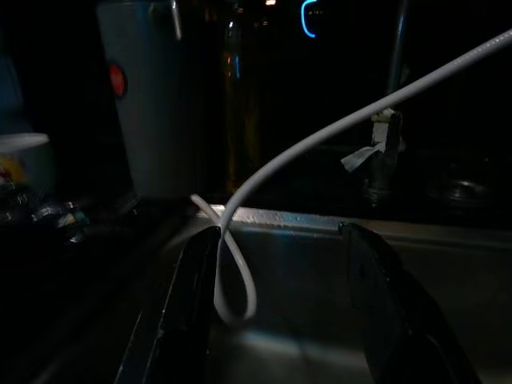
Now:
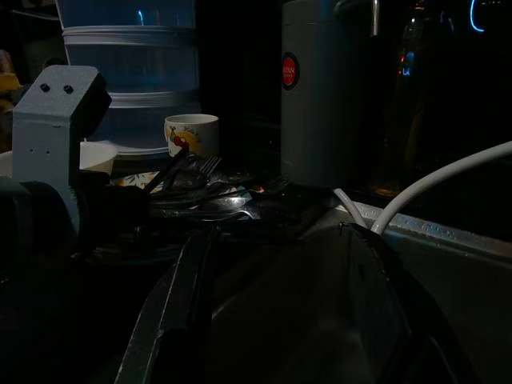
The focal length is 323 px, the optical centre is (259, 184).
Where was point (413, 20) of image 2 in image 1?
[231, 25]
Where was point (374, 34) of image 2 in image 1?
[179, 37]
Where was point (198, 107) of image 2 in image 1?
[26, 126]
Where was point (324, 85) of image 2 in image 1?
[156, 91]
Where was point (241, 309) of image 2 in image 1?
[88, 354]
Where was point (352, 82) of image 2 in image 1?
[185, 86]
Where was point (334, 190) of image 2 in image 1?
[191, 197]
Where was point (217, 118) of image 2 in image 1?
[47, 139]
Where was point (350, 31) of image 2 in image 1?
[171, 35]
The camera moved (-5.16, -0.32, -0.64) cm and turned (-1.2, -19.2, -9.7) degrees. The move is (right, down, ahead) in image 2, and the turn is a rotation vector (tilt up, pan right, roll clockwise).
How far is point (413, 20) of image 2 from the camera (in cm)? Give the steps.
Match in image 1: (231, 25)
Lens distortion: small
Corrected for the turn = (231, 25) rotated by (1.2, 19.2, 9.7) degrees = (371, 16)
Disparity in x = 371 - 413 = -42 px
Pixels from centre = 371 - 259 = 112 px
Depth = (focal length · move right - pixels from centre · move ahead) / disparity = (323 · (-5.16) - 112 · (-0.64)) / (-42) = (-1666.68 - (-71.68)) / (-42) = -1595 / (-42) = 38.0 cm
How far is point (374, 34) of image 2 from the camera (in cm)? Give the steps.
Match in image 1: (179, 37)
Lens distortion: small
Corrected for the turn = (179, 37) rotated by (1.2, 19.2, 9.7) degrees = (314, 29)
Disparity in x = 314 - 374 = -60 px
Pixels from centre = 314 - 259 = 55 px
Depth = (focal length · move right - pixels from centre · move ahead) / disparity = (323 · (-5.16) - 55 · (-0.64)) / (-60) = (-1666.68 - (-35.2)) / (-60) = -1631.48 / (-60) = 27.2 cm
